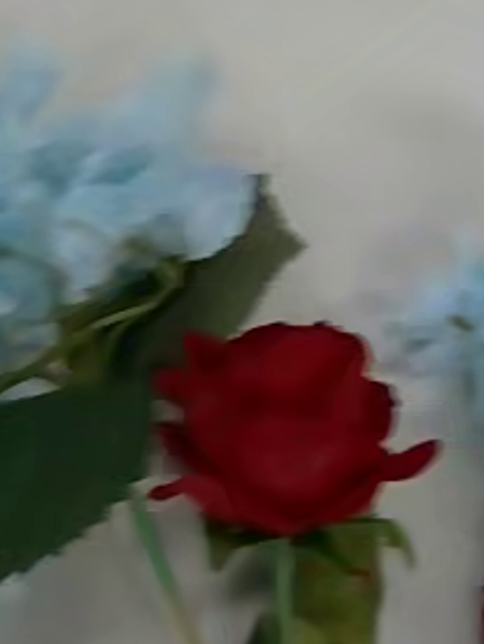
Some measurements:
The additional distance from the camera to the point at (450, 115), beyond the point at (63, 605), is 0.122m.
